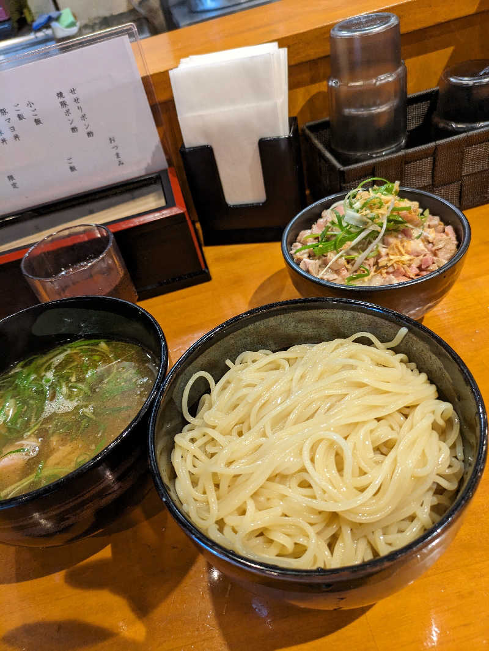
does the black napkin holder sit further than 42 cm away from the lens
Yes.

does the dark brown ceramic bowl at pixel [385, 294] sit further than 70 cm away from the lens
No.

does the white paper napkin at pixel [233, 110] sit further than 80 cm away from the lens
No.

does the surface at [266, 259] sit further than 28 cm away from the lens
Yes.

does the surface at [164, 269] sit further than 30 cm away from the lens
Yes.

does the surface at [55, 463] sit further than 93 cm away from the lens
No.

